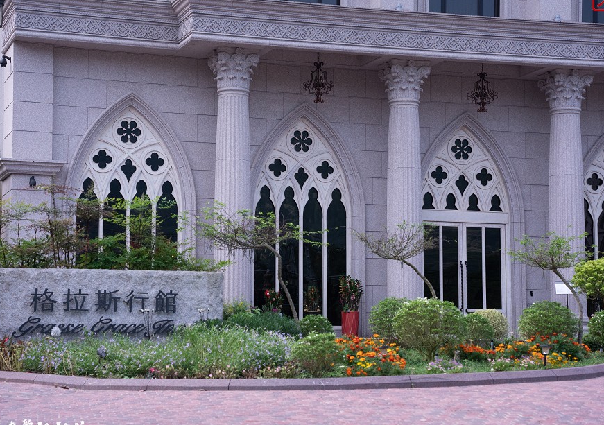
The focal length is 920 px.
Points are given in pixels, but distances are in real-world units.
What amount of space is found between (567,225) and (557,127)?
263 cm

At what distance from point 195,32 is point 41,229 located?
245 inches

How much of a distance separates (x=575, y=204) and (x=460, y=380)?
1163 cm

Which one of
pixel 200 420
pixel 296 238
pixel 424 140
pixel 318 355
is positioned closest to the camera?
pixel 200 420

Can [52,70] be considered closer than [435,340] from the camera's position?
No

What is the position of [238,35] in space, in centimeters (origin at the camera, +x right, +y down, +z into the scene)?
(-146, -408, 2122)

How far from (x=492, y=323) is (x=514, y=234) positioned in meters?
5.76

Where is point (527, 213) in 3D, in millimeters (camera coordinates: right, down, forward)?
(6116, 37, 25046)

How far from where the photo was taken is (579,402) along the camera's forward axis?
11.6 meters

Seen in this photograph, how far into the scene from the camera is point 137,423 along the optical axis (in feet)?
31.7

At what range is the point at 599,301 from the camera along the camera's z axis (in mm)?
24320

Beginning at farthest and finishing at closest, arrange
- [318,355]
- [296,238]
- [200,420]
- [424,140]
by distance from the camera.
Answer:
[424,140] > [296,238] > [318,355] > [200,420]

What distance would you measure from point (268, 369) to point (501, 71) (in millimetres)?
14028

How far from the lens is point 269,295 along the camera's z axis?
22.2 meters

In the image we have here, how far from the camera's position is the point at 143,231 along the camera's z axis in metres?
17.5

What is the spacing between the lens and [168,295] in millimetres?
16348

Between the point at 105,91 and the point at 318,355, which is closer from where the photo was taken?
the point at 318,355

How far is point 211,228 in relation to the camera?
18738mm

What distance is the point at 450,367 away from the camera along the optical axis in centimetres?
1450

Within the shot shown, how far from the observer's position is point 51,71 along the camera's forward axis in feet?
70.8

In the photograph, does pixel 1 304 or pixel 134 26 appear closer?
pixel 1 304

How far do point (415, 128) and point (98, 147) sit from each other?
7804 mm

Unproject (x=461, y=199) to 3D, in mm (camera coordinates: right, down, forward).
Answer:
(4310, -356, 24927)
